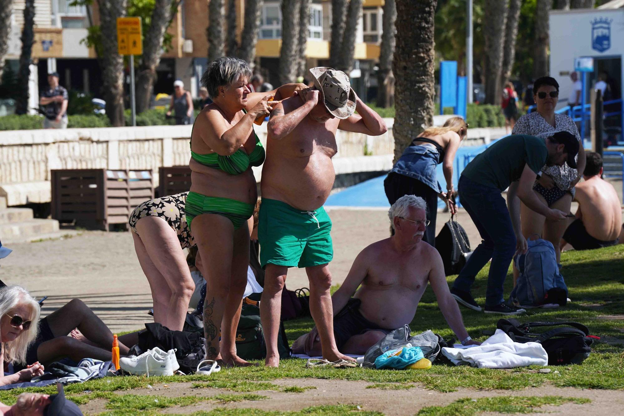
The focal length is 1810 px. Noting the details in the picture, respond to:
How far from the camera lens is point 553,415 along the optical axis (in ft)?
25.7

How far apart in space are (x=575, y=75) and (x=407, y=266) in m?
31.8

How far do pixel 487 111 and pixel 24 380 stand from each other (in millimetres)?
53062

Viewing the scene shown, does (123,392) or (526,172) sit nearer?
(123,392)

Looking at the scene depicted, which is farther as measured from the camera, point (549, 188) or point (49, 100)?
point (49, 100)

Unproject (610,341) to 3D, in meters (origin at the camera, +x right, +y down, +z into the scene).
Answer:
(1.92, 0.86, 11.66)

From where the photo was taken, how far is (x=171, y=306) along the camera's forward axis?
11.2 meters

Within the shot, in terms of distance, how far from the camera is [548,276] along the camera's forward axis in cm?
1427

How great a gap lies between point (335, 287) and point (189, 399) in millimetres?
9763

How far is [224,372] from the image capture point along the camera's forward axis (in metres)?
10.1

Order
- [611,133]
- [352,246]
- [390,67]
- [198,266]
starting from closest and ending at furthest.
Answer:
[198,266] → [352,246] → [611,133] → [390,67]

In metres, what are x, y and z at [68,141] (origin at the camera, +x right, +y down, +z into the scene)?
(-3.92, -1.07, 29.22)

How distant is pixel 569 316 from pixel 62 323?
13.3 feet

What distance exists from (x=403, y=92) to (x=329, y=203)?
609 inches

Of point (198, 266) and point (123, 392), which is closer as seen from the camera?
point (123, 392)

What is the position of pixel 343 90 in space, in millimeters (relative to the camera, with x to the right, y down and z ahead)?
(183, -669, 10375)

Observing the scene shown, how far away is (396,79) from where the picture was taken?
21.8 meters

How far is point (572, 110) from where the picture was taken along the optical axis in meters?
41.1

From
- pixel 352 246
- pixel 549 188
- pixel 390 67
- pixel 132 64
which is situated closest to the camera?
pixel 549 188

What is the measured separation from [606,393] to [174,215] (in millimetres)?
3692

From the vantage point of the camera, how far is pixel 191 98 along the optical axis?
135 ft

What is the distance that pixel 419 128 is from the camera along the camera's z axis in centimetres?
2150

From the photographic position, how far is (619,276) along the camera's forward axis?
55.0ft
